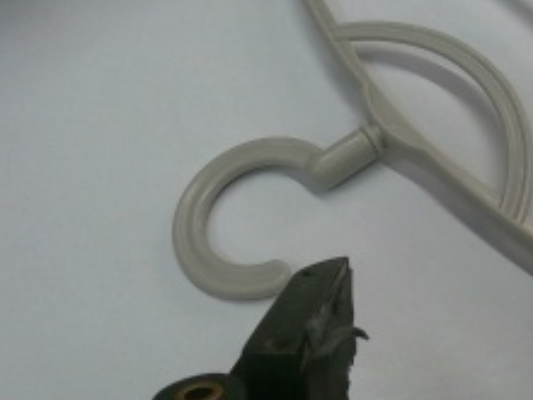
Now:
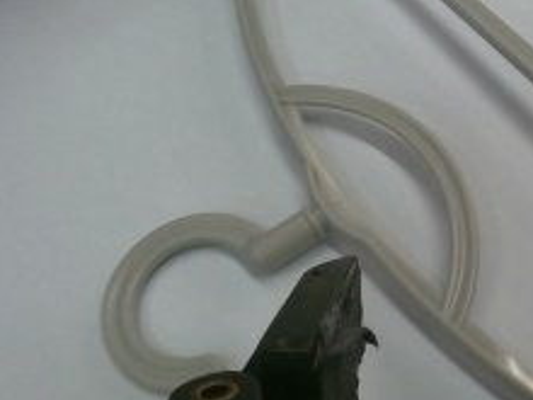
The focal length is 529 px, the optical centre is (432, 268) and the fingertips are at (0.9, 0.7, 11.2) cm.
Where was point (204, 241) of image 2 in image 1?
[266, 162]
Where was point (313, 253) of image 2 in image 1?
[370, 171]
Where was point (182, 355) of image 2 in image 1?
[250, 263]
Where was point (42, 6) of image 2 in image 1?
out of view
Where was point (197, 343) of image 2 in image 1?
[263, 252]
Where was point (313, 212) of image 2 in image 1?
[371, 128]
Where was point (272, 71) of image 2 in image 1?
[325, 11]
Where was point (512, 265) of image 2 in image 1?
out of view
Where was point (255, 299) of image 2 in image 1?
[316, 213]
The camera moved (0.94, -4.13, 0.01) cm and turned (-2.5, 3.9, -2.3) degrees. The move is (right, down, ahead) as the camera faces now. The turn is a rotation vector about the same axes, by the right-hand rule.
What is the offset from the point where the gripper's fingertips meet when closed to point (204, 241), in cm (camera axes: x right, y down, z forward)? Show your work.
Match in image 1: (266, 162)
Lens distortion: small
Corrected for the turn = (266, 162) rotated by (2.5, -3.9, 2.3) degrees = (229, 127)
Parallax in y = 127 - 241 = -114 px
Pixels from centre = 127 - 268 = -141 px
Depth = (focal length * move down - pixels from centre * move ahead) / parallax = (529 * (-4.13) - (-141) * 0.01) / (-114) = (-2184.77 - (-1.41)) / (-114) = -2183.36 / (-114) = 19.2 cm
Right of the camera = (x - centre x) * depth / focal length = (204 - 432) * 19.2 / 529 = -8.3 cm
Down from the camera = (y - centre y) * depth / focal length = (241 - 268) * 19.2 / 529 = -1.0 cm
Offset = (right, down, depth) - fingertips = (-8.3, -1.0, 19.2) - (0.9, 0.7, 11.2) = (-9.2, -1.7, 8.0) cm
Between the fingers? no
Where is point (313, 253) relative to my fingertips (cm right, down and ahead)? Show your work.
Match in image 1: (370, 171)
Lens distortion: small
Corrected for the turn = (370, 171) rotated by (2.5, -3.9, 2.3) degrees = (337, 143)
Parallax in y = 143 - 253 = -110 px
Pixels from centre = 143 - 268 = -125 px
Depth = (focal length * move down - pixels from centre * move ahead) / parallax = (529 * (-4.13) - (-125) * 0.01) / (-110) = (-2184.77 - (-1.25)) / (-110) = -2183.52 / (-110) = 19.9 cm
Right of the camera = (x - centre x) * depth / focal length = (313 - 432) * 19.9 / 529 = -4.5 cm
Down from the camera = (y - centre y) * depth / focal length = (253 - 268) * 19.9 / 529 = -0.6 cm
Offset = (right, down, depth) - fingertips = (-4.5, -0.6, 19.9) - (0.9, 0.7, 11.2) = (-5.4, -1.3, 8.7) cm
Between the fingers? no
